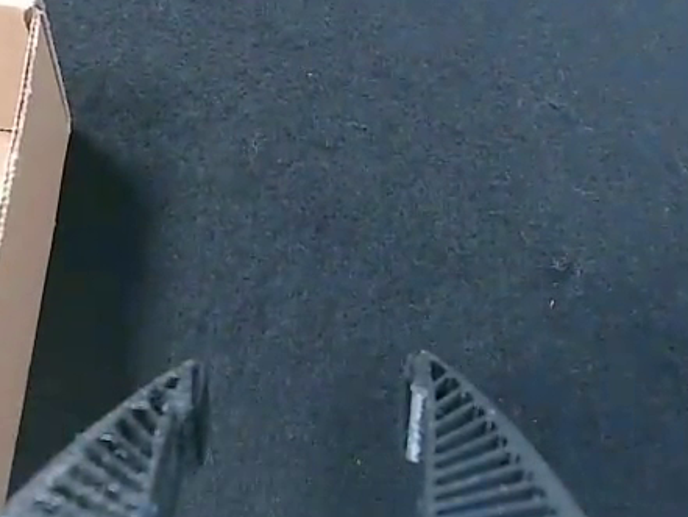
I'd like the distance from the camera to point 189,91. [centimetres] In this image, the depth of point 189,91 is roughly 23.2 cm.
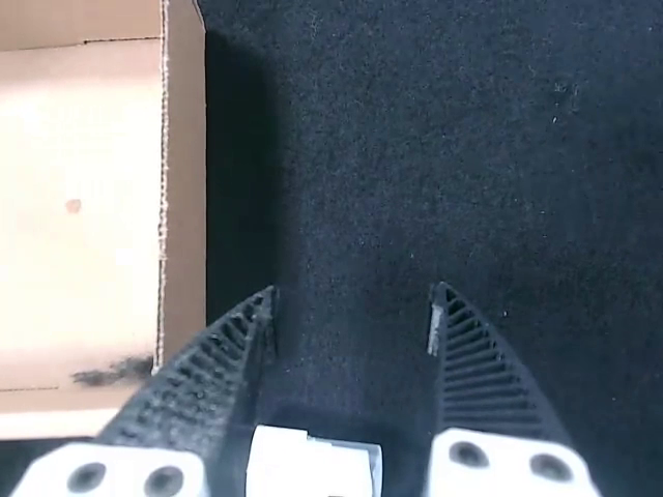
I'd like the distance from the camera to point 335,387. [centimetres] In this image, the depth of point 335,387 is roughly 16.5 cm.
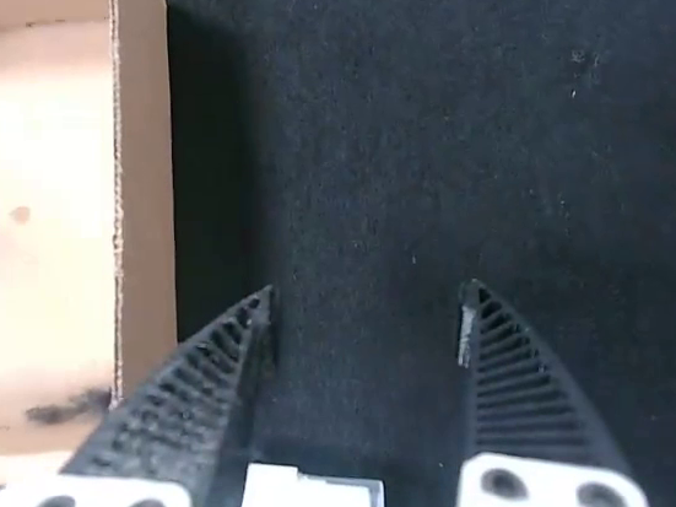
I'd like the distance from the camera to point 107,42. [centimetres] In this image, the depth of point 107,42 is roughly 19.9 cm.
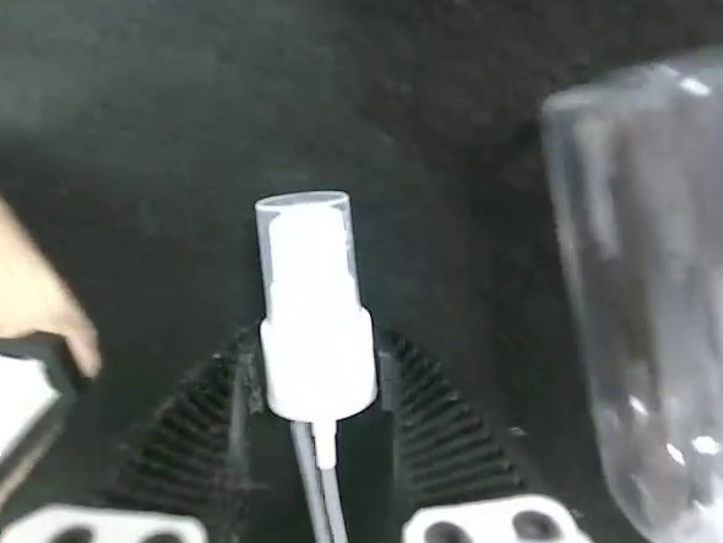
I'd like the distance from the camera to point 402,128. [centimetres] In this image, the depth of point 402,128 is roughly 11.4 cm.
